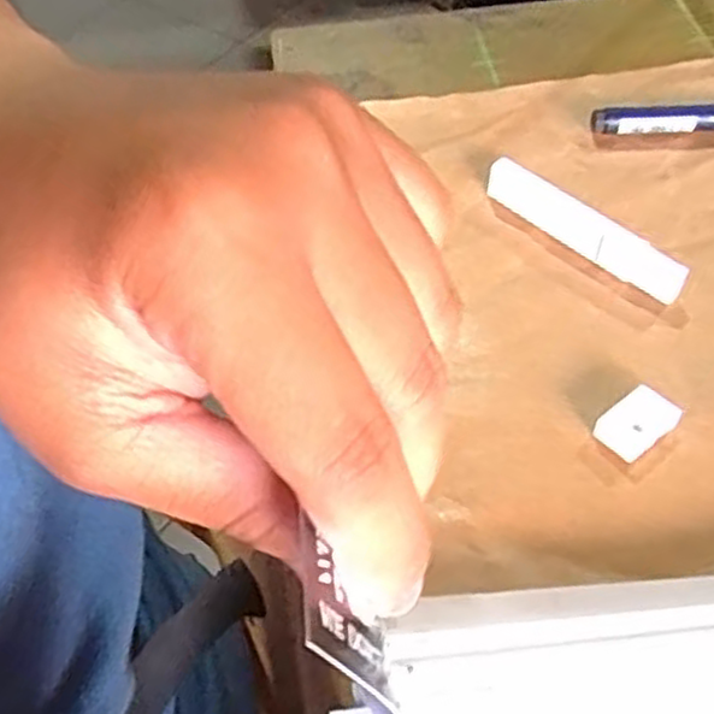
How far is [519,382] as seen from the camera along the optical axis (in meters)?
0.274

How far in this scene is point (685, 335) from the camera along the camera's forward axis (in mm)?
289

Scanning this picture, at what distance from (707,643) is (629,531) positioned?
0.136ft

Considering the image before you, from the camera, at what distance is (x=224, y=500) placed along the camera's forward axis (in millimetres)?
131

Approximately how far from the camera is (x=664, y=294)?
11.75 inches

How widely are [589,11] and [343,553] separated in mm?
384

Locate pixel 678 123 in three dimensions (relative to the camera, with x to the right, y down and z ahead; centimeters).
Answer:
(13.3, -9.6, 35.3)

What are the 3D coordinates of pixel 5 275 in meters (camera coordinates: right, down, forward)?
(-0.048, -0.011, 0.113)

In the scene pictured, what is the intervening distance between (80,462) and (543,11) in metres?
0.375

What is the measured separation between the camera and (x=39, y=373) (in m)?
0.120

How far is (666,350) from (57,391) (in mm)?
220

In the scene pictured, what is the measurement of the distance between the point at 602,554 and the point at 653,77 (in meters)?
0.248

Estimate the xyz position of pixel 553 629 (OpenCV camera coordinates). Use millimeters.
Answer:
(50, 69, 211)

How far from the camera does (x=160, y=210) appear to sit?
101mm

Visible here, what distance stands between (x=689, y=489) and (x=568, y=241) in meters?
0.108

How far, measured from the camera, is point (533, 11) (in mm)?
423

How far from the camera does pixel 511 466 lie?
0.834 ft

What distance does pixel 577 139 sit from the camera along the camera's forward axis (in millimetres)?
360
